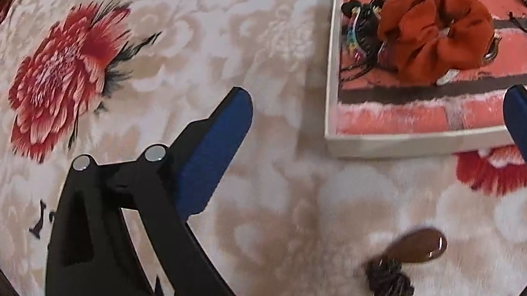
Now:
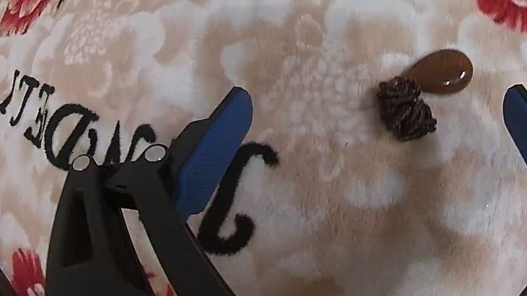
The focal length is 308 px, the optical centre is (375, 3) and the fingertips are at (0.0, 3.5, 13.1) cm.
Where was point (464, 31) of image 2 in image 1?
[442, 205]
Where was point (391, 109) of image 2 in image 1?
[377, 285]
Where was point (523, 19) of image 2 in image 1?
[500, 181]
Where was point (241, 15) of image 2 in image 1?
[245, 198]
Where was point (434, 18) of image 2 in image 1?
[415, 195]
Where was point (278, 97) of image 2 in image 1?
[288, 270]
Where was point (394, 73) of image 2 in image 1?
[380, 249]
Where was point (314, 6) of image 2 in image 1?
[307, 190]
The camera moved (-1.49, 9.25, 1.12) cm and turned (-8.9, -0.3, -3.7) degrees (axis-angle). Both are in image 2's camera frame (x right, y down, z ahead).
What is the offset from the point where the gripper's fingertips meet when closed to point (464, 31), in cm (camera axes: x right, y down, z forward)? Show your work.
Match in image 1: (442, 205)
Lens distortion: too large to triangulate
Depth ≈ 17.6 cm
Right of the camera ≈ 5.2 cm
Down from the camera ≈ 1.7 cm
From the fingertips = (right, down, depth) - fingertips = (5.2, 1.7, 17.6) - (0.0, 3.5, 13.1) = (5.2, -1.8, 4.5) cm
Would the fingertips close on that exact spot? no
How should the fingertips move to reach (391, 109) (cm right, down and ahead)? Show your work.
Match in image 1: (377, 285)
Lens distortion: too large to triangulate
Depth ≈ 12.9 cm
Right of the camera ≈ 0.7 cm
Down from the camera ≈ 4.6 cm
From the fingertips = (right, down, depth) - fingertips = (0.7, 4.6, 12.9) - (0.0, 3.5, 13.1) = (0.7, 1.1, -0.2) cm
Would the fingertips close on that exact spot? maybe
